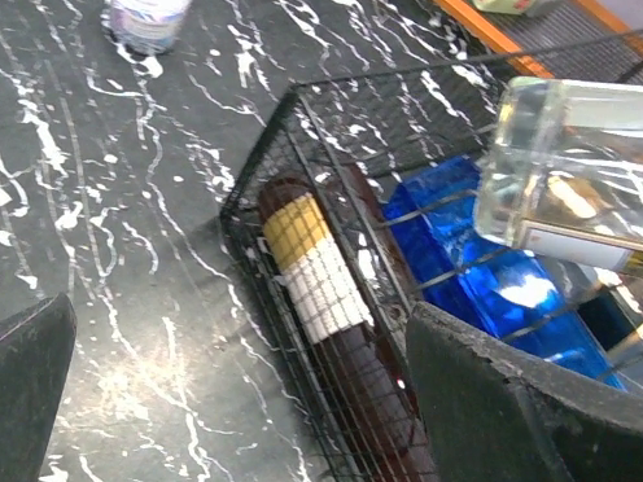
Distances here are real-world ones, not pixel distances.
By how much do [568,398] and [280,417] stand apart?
28.9 centimetres

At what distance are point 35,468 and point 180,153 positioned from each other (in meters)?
0.308

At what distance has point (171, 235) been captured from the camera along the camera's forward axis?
1.220ft

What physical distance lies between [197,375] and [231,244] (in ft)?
0.309

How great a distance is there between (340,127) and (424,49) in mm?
148

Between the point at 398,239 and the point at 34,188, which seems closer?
the point at 34,188

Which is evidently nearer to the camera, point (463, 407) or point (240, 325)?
point (463, 407)

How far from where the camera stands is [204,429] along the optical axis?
0.331m

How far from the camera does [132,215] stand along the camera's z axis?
365 mm

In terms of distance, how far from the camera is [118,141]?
38.3 cm

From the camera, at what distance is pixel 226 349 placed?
357 mm

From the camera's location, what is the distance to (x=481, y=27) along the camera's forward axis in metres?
0.562

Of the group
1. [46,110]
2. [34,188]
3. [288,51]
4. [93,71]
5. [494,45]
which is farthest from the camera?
[494,45]

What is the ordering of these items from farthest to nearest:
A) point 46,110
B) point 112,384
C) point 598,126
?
point 46,110 → point 112,384 → point 598,126

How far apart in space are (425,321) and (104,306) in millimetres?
254

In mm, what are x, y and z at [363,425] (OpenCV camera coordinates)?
(24, 109, 337)

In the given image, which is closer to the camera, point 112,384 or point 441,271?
point 112,384

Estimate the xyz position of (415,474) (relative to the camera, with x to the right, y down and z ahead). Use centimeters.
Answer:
(5.2, 13.3, 32.7)

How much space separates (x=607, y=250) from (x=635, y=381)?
0.168 meters

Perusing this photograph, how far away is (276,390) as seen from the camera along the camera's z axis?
0.360 meters

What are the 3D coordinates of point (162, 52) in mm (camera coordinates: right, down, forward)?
(-125, -148, 427)

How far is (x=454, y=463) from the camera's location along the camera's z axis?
0.389 ft

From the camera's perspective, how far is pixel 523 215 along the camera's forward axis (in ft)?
0.914
